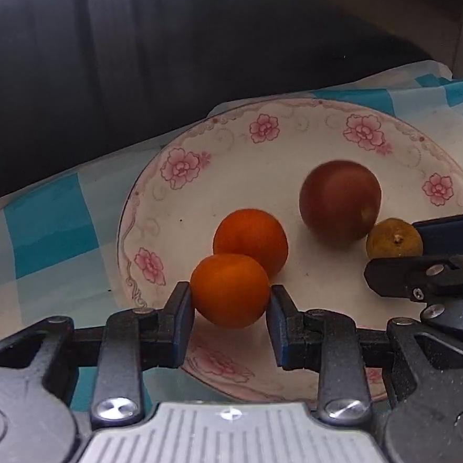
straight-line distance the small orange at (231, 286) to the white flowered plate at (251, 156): 11.4 centimetres
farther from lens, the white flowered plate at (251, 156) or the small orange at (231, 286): The white flowered plate
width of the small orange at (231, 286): 2.9 centimetres
